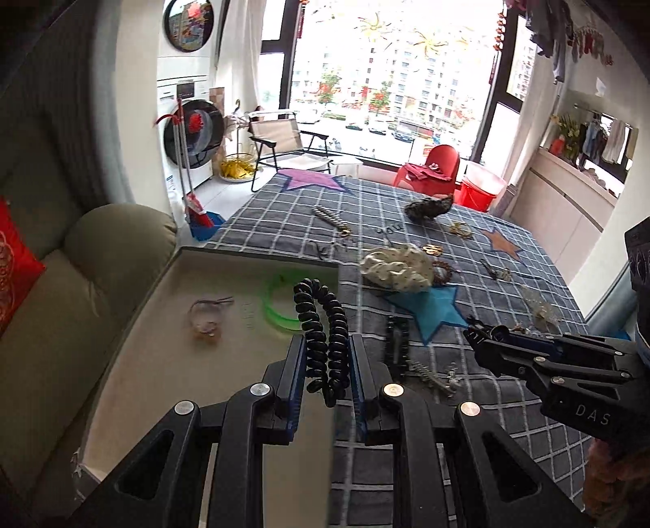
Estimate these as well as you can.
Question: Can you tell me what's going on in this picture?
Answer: A black two-fingered gripper holds a coiled black band over a shallow pale tray, beside a checked cloth scattered with small accessories in a bright room with a large window.

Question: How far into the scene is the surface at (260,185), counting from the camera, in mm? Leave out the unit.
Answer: 1660

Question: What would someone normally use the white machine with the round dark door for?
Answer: Washing or drying clothes

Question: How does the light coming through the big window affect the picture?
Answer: The daylight is so bright that parts of the view outside look washed out.

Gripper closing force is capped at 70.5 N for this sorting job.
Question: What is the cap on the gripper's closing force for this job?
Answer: The closing force is capped at 70.5 N.

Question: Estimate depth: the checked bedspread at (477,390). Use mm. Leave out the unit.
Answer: 222

